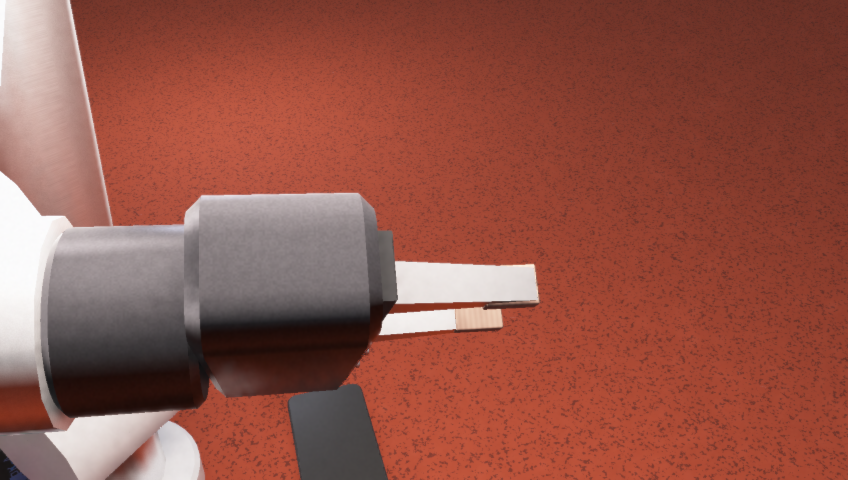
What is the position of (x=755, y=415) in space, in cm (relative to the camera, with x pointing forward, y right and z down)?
(75.4, 33.1, 17.5)

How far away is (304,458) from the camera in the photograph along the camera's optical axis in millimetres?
702

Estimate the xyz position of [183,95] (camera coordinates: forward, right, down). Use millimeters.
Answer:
(1380, -440, -264)

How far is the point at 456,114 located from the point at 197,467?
81.4cm

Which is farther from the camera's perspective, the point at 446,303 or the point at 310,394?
the point at 310,394

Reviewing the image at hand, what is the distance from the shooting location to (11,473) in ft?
2.155

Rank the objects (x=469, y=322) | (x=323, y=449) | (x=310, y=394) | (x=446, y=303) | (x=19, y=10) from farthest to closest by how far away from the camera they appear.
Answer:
1. (x=310, y=394)
2. (x=323, y=449)
3. (x=19, y=10)
4. (x=469, y=322)
5. (x=446, y=303)

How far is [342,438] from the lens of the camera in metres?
0.721

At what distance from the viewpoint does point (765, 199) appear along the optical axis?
1084 mm

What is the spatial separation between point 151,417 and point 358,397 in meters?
0.227

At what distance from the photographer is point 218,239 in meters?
0.227

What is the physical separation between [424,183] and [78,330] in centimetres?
88.6

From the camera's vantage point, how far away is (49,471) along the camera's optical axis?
1.854ft

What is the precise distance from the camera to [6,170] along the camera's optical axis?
41.9 centimetres

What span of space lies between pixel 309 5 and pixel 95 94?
603 mm

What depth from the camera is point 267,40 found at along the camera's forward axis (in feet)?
5.274

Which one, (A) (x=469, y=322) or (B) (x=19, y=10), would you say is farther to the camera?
(B) (x=19, y=10)

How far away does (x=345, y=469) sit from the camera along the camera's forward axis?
691 mm

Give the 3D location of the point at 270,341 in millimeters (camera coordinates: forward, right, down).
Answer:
(229, -46, 31)

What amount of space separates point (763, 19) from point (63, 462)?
1.689 m

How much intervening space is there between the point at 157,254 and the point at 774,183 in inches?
41.57

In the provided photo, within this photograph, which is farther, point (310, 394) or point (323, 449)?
point (310, 394)

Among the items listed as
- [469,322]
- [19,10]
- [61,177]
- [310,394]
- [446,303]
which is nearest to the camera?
[446,303]
